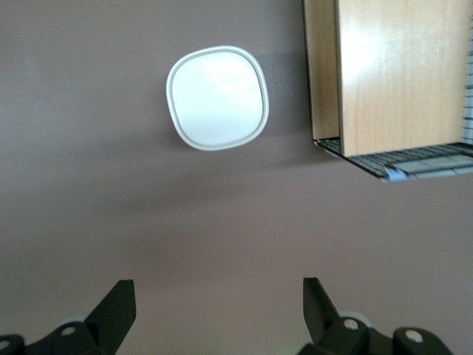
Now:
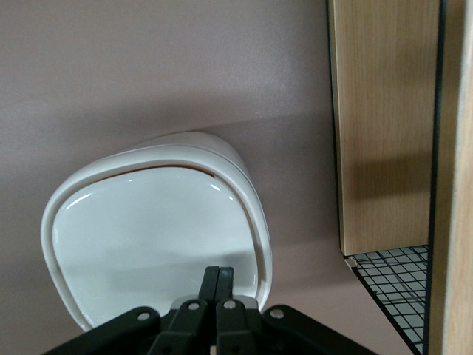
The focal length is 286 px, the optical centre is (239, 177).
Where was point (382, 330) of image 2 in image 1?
[341, 198]
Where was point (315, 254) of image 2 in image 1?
[297, 142]
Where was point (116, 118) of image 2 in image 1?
[181, 54]
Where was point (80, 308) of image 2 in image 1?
[180, 121]
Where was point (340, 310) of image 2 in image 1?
[314, 182]
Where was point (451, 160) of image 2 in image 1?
[337, 41]
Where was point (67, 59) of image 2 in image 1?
[155, 19]
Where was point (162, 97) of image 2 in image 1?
[208, 42]
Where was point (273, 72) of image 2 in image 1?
[271, 27]
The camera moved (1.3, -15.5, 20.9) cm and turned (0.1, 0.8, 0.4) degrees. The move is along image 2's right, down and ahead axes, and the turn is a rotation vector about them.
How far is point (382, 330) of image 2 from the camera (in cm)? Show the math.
Same point in image 1: (341, 198)
Lens distortion: small
Without the rotation = (341, 198) rotated by (-0.1, -0.8, -0.4) degrees = (337, 198)
Disparity in y = 198 - 330 = -132 px
Pixels from centre = 198 - 177 = 21 px
Depth = (focal length × move down - pixels from centre × move ahead) / disparity = (286 × (-15.5) - 21 × 20.9) / (-132) = (-4433 - 438.9) / (-132) = -4871.9 / (-132) = 36.9 cm
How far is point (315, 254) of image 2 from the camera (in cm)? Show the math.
Same point in image 1: (297, 142)
Lens distortion: small
Without the rotation = (297, 142) rotated by (-0.1, -0.8, -0.4) degrees = (293, 142)
Disparity in y = 142 - 254 = -112 px
Pixels from centre = 142 - 177 = -35 px
Depth = (focal length × move down - pixels from centre × move ahead) / disparity = (286 × (-15.5) - (-35) × 20.9) / (-112) = (-4433 - (-731.5)) / (-112) = -3701.5 / (-112) = 33.0 cm
